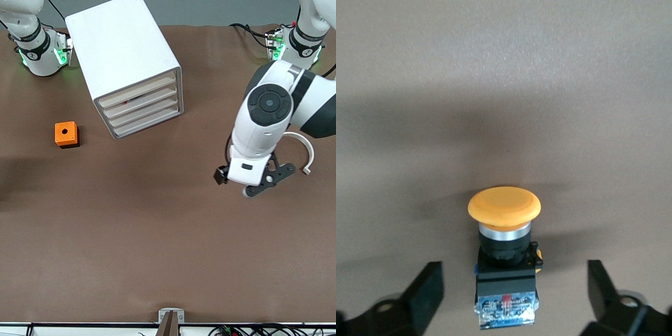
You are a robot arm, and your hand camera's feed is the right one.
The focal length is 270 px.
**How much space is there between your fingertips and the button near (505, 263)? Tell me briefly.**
Measured at the fingertips, my distance to the button near (505, 263) is 0.9 in.

